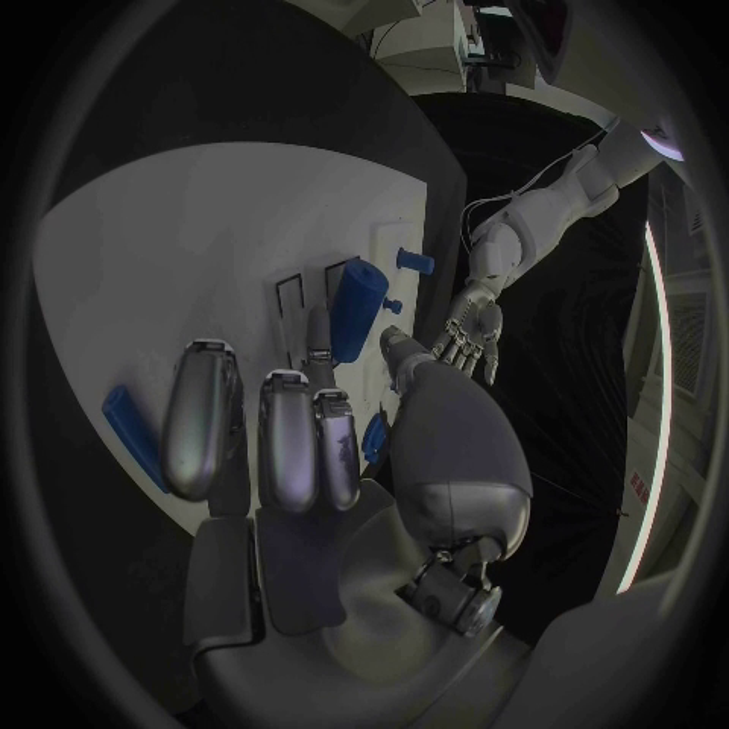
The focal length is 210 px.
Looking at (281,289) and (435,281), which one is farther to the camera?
(435,281)

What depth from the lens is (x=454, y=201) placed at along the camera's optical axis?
0.41 m

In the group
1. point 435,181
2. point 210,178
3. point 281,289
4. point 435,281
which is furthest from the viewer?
point 435,281

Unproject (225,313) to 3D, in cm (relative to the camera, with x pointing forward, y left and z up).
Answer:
(9.5, 7.2, 2.1)

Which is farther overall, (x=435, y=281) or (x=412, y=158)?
(x=435, y=281)

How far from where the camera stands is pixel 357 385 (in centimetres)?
24.3

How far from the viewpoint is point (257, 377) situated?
0.403ft

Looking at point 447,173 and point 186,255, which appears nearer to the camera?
point 186,255

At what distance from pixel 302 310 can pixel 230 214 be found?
0.217 feet

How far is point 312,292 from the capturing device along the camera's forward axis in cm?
13.3

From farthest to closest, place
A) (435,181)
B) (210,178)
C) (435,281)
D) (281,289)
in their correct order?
(435,281)
(435,181)
(281,289)
(210,178)

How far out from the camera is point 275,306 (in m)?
0.12

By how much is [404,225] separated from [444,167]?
0.708 feet

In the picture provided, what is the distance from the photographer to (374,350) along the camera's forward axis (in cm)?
24.9

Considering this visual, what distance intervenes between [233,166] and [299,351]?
3.97 inches

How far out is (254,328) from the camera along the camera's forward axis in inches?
4.42

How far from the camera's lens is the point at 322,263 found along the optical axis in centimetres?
14.3

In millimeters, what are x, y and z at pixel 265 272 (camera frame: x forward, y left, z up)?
(108, 55, 43)

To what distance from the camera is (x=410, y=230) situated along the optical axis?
245mm

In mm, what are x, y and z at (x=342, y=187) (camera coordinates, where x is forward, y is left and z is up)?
(135, 13, 108)

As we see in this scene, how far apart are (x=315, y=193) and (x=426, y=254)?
0.26 m

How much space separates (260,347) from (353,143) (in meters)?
0.14
